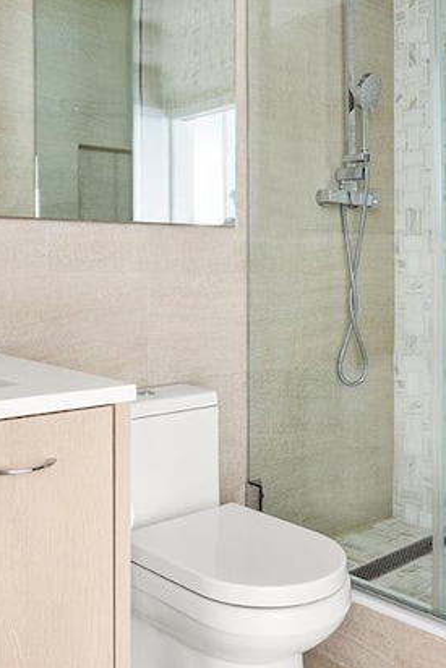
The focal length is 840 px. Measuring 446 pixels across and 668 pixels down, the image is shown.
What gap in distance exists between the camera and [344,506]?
7.64 feet

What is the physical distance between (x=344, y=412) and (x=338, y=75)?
0.92 metres

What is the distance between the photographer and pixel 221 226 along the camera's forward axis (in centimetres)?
244

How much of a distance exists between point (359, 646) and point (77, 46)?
166cm

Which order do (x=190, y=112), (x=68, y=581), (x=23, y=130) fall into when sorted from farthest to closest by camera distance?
(x=190, y=112) → (x=23, y=130) → (x=68, y=581)

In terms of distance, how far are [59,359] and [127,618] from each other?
74cm

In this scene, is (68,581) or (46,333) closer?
(68,581)

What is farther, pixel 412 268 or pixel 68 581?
pixel 412 268

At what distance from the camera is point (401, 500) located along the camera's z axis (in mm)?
2155

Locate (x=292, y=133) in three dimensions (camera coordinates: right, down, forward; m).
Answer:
(0.20, -0.58, 2.37)

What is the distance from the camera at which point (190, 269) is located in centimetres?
239

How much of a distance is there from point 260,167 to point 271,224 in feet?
0.58

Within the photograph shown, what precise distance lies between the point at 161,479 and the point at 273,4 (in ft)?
4.54

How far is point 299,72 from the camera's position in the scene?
233 cm

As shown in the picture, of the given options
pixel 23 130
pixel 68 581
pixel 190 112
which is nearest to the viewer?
pixel 68 581

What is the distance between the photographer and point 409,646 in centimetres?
204

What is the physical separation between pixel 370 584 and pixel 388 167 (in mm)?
1053

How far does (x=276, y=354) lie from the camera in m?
2.46

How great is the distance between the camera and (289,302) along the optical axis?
2413 millimetres

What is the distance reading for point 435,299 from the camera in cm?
199

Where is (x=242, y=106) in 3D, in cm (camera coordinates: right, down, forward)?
(6, -69, 248)

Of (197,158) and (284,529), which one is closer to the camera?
(284,529)

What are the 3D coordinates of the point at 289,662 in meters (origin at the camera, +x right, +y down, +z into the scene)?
(0.13, 0.66, 1.78)
